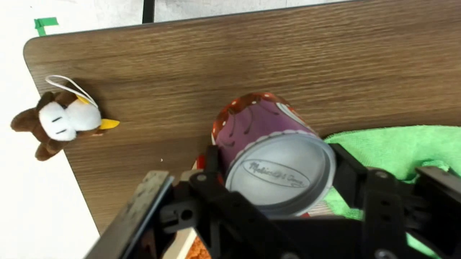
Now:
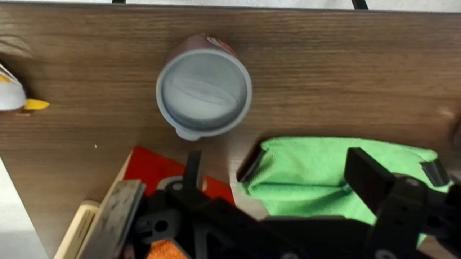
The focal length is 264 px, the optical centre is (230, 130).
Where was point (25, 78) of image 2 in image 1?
[99, 100]
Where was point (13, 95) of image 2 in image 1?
[92, 116]
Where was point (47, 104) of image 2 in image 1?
[118, 122]
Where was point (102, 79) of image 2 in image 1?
[166, 93]
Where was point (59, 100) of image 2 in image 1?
[128, 118]
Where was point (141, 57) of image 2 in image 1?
[202, 67]
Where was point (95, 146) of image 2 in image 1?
[161, 159]
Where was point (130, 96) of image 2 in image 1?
[192, 106]
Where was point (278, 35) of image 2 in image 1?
[331, 28]
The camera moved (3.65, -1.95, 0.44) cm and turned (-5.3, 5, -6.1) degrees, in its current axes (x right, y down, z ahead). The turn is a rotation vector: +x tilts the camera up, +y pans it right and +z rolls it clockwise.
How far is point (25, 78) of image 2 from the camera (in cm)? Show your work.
Match in image 1: (99, 100)
Lens distortion: small
Without the rotation = (99, 100) rotated by (5.3, -5, 6.1) degrees = (72, 57)
Shift in x = 72 - 25 = 47 px
Pixels from centre = 72 - 230 = -158 px
Depth = (focal length * move right - pixels from centre * move ahead) / shift = (264 * 3.65 - (-158) * 0.44) / 47 = (963.6 - (-69.52)) / 47 = 1033.12 / 47 = 22.0 cm
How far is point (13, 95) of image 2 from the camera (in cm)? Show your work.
Match in image 1: (92, 116)
Lens distortion: small
Without the rotation = (92, 116) rotated by (5.3, -5, 6.1) degrees = (63, 73)
Shift in x = 63 - 13 = 50 px
Pixels from centre = 63 - 230 = -167 px
Depth = (focal length * move right - pixels from centre * move ahead) / shift = (264 * 3.65 - (-167) * 0.44) / 50 = (963.6 - (-73.48)) / 50 = 1037.08 / 50 = 20.7 cm
